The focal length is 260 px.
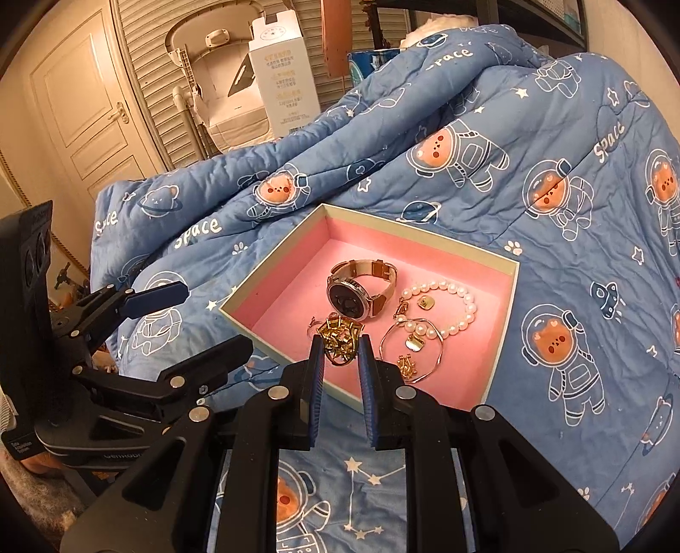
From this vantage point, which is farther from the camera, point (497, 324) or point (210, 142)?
point (210, 142)

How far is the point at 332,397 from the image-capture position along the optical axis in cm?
18.2

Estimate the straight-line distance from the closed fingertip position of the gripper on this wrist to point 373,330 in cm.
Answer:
9.2

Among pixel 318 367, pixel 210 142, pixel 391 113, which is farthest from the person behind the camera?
pixel 210 142

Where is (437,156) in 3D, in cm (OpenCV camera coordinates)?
(10.6, -12.8, 25.1)

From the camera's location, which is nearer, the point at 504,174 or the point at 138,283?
the point at 504,174

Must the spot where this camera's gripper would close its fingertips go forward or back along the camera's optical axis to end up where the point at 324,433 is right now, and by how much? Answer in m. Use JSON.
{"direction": "forward", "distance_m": 0.035}

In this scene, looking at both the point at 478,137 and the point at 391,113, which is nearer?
the point at 478,137

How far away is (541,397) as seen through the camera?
0.142m

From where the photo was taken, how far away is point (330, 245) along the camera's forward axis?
292 mm

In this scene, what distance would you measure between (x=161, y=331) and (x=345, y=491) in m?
0.235

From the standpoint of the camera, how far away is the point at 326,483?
0.455 feet

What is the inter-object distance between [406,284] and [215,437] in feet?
0.686

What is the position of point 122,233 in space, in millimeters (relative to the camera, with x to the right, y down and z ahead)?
(-285, -53, 251)

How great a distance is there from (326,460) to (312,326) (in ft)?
0.384

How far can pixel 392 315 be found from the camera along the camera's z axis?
0.222 m

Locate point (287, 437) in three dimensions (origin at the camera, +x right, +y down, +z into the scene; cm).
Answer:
(-1.5, 4.8, 6.5)

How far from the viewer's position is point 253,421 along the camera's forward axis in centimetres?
6.4

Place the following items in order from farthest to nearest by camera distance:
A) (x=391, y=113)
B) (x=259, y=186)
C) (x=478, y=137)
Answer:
(x=259, y=186)
(x=391, y=113)
(x=478, y=137)

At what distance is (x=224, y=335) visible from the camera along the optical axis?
0.747ft

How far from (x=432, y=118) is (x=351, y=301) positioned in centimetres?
27.4

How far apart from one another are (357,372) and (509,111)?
29.2 centimetres

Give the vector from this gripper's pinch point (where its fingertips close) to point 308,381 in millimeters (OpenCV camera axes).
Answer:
(-12, 1, -43)

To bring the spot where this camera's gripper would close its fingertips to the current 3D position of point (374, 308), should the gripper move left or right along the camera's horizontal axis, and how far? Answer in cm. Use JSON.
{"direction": "right", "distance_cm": 2.7}

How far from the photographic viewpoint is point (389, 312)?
225 mm

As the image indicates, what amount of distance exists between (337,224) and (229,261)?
133 mm

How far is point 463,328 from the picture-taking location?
0.198 metres
